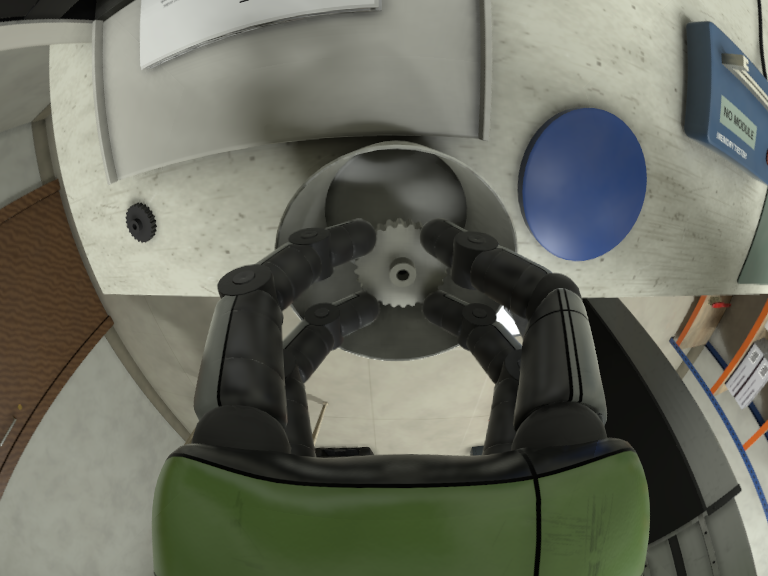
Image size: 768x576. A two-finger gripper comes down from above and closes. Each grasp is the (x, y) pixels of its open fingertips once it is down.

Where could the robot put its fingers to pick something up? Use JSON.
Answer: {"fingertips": [[129, 193], [155, 249]]}

